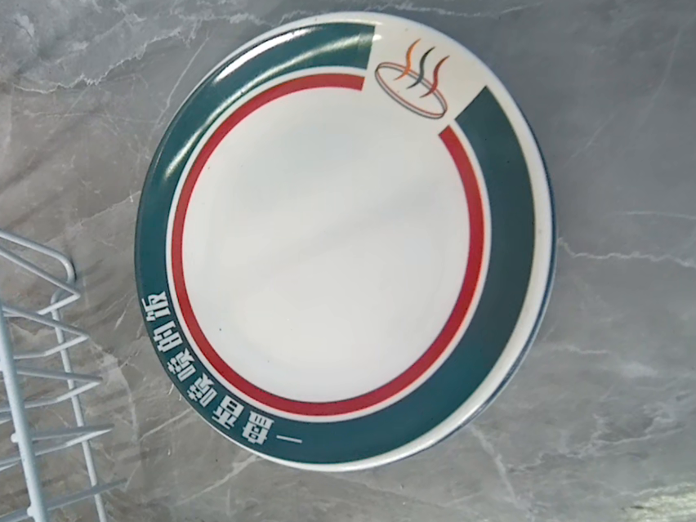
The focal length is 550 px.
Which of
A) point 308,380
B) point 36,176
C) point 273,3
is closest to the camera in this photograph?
point 308,380

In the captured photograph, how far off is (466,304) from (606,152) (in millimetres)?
80

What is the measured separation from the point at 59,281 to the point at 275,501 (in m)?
0.174

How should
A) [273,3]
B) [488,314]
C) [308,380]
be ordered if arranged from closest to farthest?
[488,314] < [308,380] < [273,3]

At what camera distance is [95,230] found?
31.3 centimetres

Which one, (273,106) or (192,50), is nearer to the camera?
(273,106)

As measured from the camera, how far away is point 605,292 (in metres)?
0.240

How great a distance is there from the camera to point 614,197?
0.242m

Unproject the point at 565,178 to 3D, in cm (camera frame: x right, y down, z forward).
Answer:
(8.4, -3.1, 24.8)

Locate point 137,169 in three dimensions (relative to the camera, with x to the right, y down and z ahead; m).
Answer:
(-0.125, -0.051, 0.308)

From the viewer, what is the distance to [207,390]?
245mm

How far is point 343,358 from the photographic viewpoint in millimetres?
244

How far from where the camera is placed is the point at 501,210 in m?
0.223

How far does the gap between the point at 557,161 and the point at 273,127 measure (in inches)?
4.77

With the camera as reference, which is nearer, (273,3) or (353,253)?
(353,253)

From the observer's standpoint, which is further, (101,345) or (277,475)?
(101,345)

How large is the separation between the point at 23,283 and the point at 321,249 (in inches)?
8.38

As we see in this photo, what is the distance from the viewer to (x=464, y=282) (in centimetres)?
22.8

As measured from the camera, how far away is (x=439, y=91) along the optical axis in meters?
0.234

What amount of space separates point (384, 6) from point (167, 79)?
126 mm

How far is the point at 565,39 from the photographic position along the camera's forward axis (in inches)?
9.95

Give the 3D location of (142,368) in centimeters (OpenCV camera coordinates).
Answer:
(-11.7, 5.7, 29.4)

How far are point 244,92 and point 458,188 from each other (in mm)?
106
